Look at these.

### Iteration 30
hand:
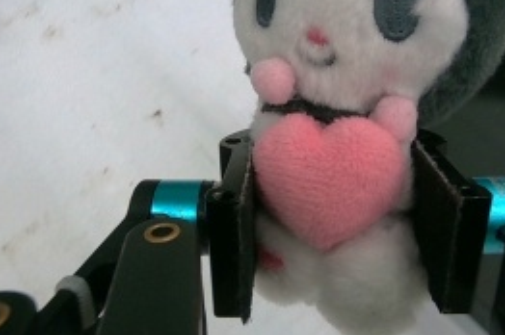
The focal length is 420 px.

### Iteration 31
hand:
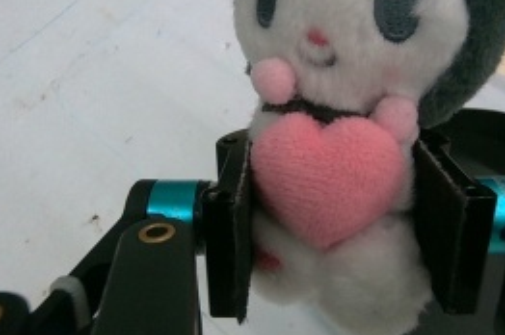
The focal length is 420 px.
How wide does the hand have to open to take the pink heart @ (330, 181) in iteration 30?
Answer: 28 mm
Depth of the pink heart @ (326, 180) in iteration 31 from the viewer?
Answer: Maybe 80 mm.
